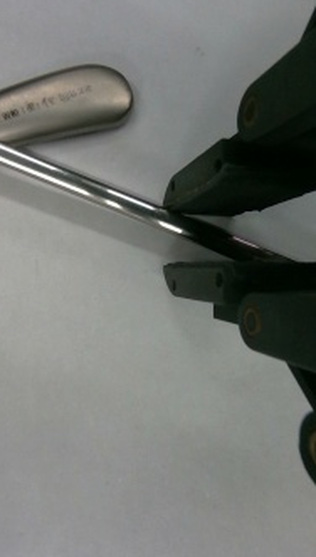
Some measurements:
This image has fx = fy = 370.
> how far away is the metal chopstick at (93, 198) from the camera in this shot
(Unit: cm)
10.7
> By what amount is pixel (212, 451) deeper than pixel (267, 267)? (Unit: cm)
4.0
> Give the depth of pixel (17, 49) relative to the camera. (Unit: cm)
10.4
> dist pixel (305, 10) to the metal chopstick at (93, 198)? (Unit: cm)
9.4
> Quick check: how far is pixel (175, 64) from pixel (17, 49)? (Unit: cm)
4.6
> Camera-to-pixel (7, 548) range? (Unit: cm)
10.4
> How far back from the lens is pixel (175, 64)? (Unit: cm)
11.0
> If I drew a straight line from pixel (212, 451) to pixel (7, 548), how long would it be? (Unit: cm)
6.3
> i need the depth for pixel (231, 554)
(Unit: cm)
11.1
